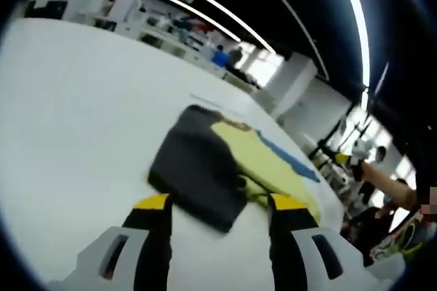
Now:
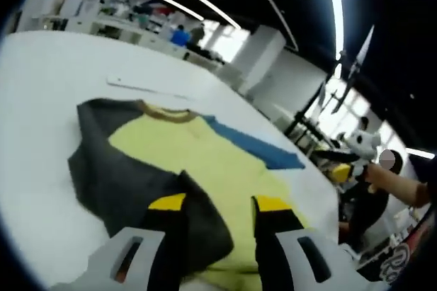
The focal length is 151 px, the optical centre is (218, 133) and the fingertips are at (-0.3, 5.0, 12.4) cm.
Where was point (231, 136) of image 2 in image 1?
[273, 148]
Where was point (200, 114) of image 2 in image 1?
[252, 127]
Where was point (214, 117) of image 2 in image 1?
[260, 132]
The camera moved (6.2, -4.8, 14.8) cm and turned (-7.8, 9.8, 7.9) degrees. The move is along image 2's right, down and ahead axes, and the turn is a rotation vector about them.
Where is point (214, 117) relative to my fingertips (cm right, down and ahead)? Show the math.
Match in image 1: (260, 132)
Lens distortion: too large to triangulate
Depth ~ 37.1 cm
Right of the camera ~ -0.8 cm
Down from the camera ~ -3.7 cm
From the fingertips = (right, down, depth) - fingertips = (-0.8, -3.7, 37.1) - (-0.3, 5.0, 12.4) = (-0.5, -8.7, 24.7) cm
Between the fingers? no
